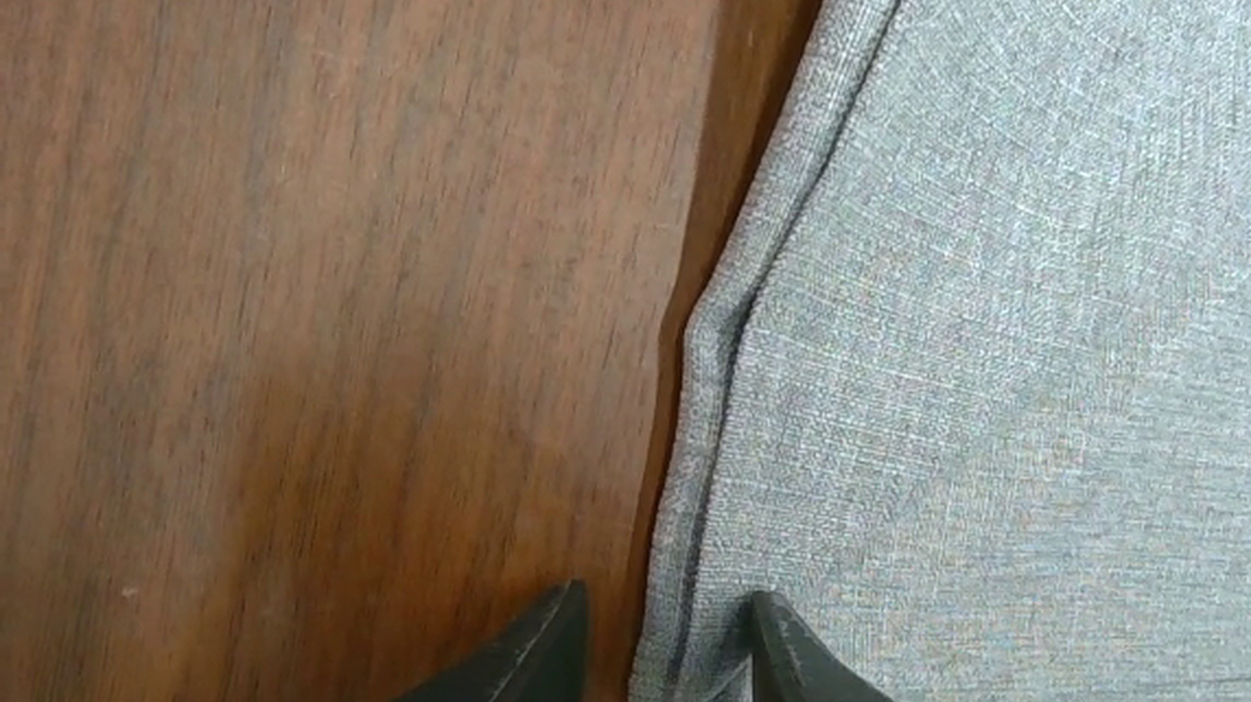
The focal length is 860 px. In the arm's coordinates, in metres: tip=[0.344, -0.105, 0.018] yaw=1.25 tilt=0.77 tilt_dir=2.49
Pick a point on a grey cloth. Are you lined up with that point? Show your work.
Grey cloth: at (1042, 396)
Where the gripper would land, going straight down: (654, 596)
Gap right in the image ≈ 0.085 m
Gap up in the image ≈ 0.036 m
Image right, in the arm's axes = (cos(yaw), sin(yaw)) = (cos(1.25), sin(1.25)) = (0.315, 0.949)
Image up, in the arm's axes = (-sin(yaw), cos(yaw)) = (-0.949, 0.315)
Move = gap right · image right + gap up · image up = 0.085 · (0.315, 0.949) + 0.036 · (-0.949, 0.315) = (-0.007, 0.092) m
Target = tip + move = (0.344, -0.105) + (-0.007, 0.092) = (0.337, -0.013) m
Length of the move = √((-0.007)² + 0.092²) = 0.092 m
Lined up (within 0.02 m)? 0.092 ≥ 0.02, so no
